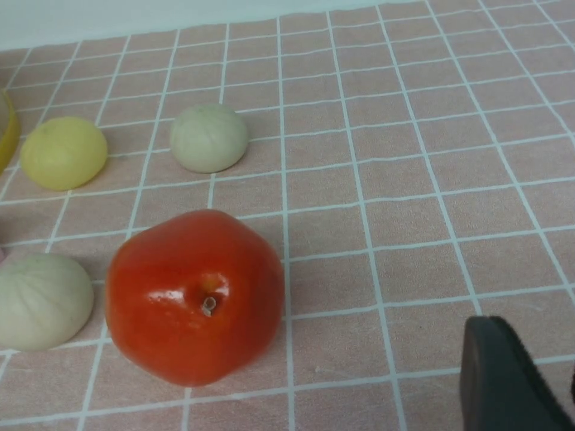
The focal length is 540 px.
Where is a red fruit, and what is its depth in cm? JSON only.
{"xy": [193, 296], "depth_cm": 21.2}
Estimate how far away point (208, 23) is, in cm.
54.1
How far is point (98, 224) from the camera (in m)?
0.346
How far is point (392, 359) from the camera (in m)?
0.259
